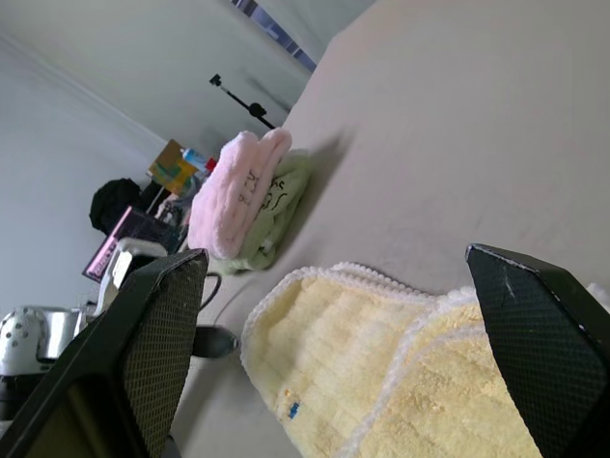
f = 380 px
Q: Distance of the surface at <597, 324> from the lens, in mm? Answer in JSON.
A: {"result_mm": 63}
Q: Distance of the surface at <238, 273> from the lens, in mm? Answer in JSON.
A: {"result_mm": 501}
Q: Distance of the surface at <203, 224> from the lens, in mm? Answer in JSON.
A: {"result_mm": 429}
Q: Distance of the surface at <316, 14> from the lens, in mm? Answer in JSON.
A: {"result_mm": 1165}
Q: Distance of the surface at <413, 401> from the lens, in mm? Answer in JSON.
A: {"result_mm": 172}
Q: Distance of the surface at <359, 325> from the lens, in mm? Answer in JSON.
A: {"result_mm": 232}
